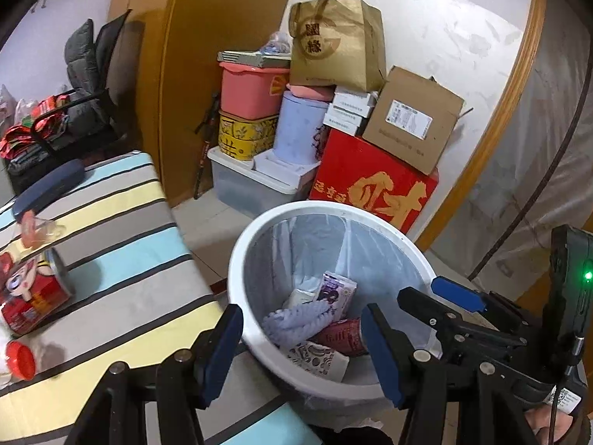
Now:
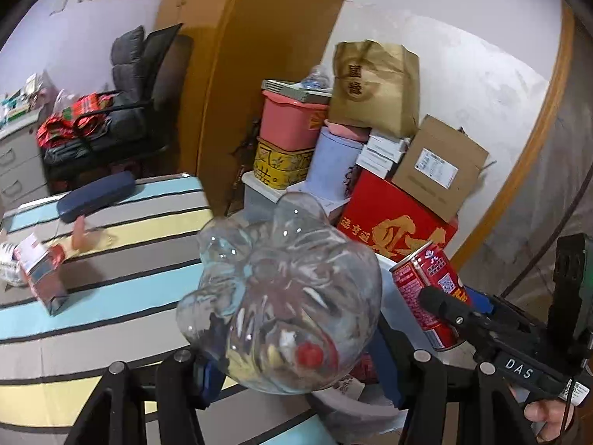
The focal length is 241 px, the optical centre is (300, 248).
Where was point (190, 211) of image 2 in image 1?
[137, 186]
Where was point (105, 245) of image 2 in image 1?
[54, 237]
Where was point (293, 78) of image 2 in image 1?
[251, 47]
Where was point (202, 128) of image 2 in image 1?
[160, 109]
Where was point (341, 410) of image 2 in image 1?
[318, 396]
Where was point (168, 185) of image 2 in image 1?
[117, 165]
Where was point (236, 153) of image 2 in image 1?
[199, 131]
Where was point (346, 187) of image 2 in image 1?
[316, 149]
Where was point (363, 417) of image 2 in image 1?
[346, 401]
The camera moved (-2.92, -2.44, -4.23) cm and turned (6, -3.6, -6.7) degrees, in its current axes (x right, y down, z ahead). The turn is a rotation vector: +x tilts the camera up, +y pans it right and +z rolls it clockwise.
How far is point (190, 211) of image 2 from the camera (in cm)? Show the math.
In image 1: (137, 186)
Lens distortion: too large to triangulate
Depth by eye ~ 32.4 cm
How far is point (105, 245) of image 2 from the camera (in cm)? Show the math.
In image 1: (54, 237)
Lens distortion: too large to triangulate
Depth by eye ~ 23.1 cm
